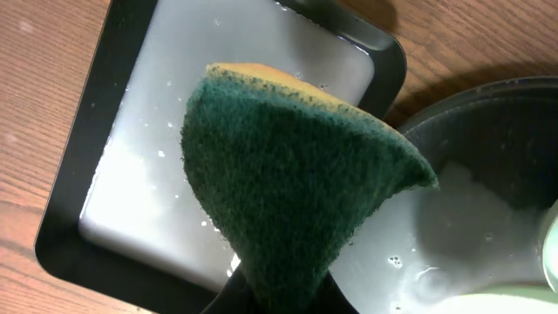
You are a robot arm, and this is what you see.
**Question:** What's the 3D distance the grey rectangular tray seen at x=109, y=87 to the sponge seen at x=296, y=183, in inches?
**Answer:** Estimated: 7.7in.

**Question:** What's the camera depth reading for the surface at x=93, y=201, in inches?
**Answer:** About 9.7in from the camera.

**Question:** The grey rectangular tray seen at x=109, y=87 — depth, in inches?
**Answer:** 8.0in from the camera.

